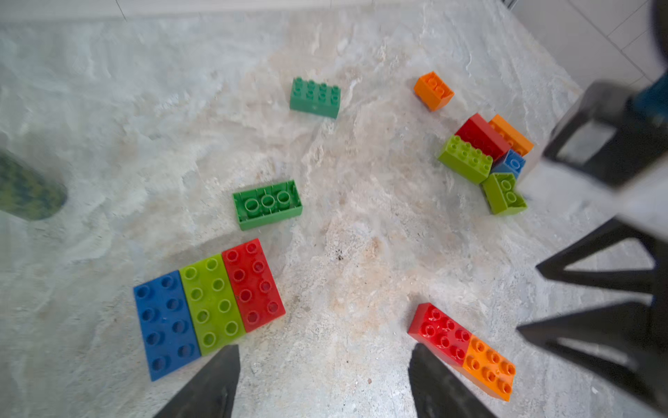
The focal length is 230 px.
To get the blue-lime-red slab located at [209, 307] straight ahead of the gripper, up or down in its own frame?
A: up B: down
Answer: B
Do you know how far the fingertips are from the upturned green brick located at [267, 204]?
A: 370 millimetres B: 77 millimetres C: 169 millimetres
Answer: C
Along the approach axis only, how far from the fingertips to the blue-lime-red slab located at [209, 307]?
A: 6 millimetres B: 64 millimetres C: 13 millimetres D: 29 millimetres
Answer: B
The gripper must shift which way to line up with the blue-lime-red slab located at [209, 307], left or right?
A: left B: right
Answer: A
